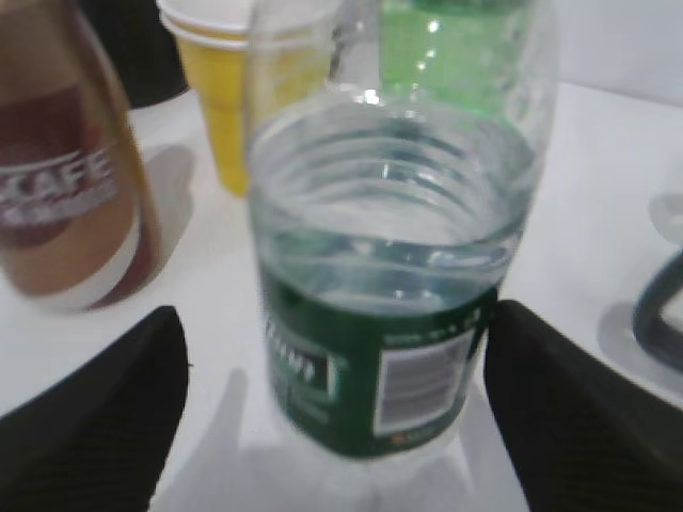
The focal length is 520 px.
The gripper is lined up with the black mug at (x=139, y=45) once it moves ten centimetres left and five centimetres up.
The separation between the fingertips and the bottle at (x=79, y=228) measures nine centimetres.
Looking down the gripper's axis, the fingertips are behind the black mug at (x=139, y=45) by twenty centimetres.
